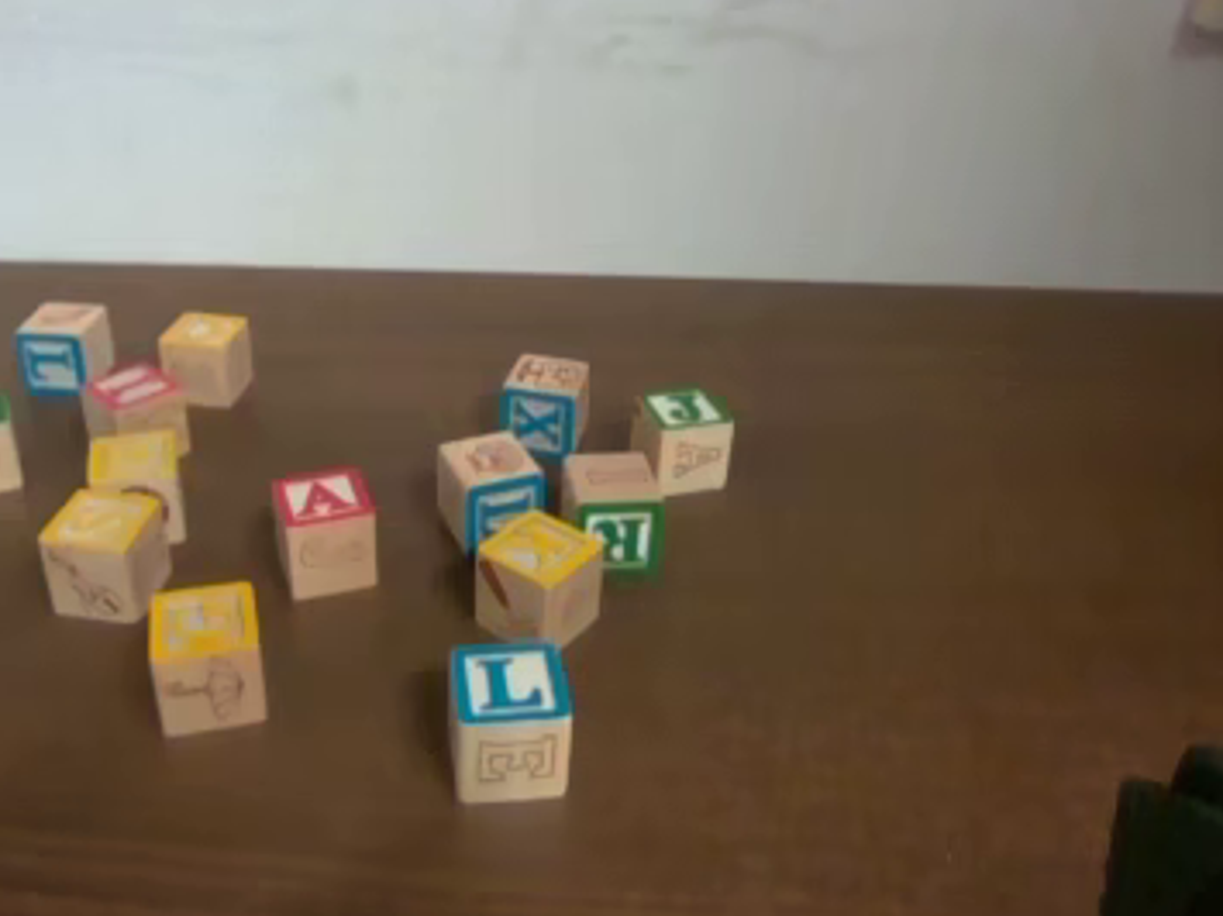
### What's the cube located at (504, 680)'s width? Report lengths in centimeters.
3.1 cm

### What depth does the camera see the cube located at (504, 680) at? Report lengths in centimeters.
30.2 cm

